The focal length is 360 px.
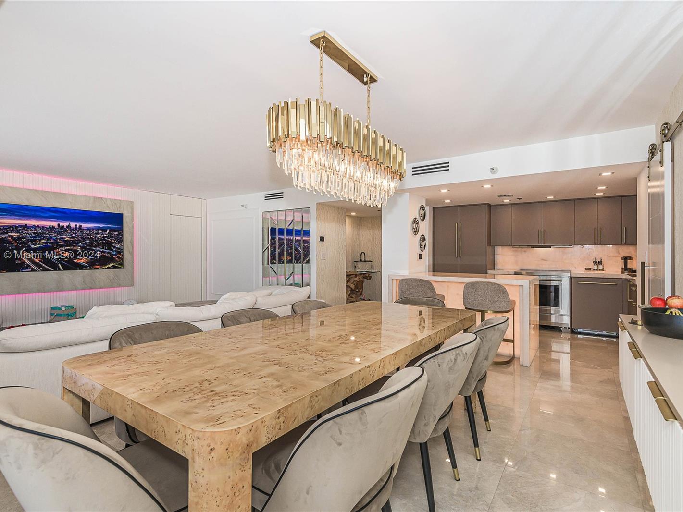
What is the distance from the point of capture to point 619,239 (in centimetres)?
573

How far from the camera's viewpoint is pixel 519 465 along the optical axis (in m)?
2.17

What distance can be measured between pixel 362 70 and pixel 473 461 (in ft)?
8.44

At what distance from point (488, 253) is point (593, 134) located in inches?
126

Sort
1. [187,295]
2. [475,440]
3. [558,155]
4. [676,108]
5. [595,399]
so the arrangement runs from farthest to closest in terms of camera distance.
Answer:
[187,295], [558,155], [595,399], [676,108], [475,440]

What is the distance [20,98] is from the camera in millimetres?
2745

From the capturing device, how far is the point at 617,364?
4.17m

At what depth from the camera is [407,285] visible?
4556 millimetres

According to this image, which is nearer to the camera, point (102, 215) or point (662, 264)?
point (662, 264)

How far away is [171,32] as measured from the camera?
77.8 inches

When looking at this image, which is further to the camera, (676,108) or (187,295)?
(187,295)

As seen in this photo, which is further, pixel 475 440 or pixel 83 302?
pixel 83 302

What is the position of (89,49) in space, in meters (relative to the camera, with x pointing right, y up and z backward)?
(-1.55, 1.27, -2.13)

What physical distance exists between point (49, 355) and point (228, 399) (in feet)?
6.66

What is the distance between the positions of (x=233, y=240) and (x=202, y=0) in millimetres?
6008

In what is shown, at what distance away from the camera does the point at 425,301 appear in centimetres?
355

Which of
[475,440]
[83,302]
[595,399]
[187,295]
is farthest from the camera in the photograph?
[187,295]

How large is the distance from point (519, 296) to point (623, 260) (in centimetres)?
269

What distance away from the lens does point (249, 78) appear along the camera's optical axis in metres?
2.50

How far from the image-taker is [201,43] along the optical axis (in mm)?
2080

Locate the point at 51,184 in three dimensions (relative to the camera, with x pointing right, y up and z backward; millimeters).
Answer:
(-4590, 1128, -5475)

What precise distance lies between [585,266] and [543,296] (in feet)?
3.12

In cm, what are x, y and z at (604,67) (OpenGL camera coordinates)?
(171, 123, -238)
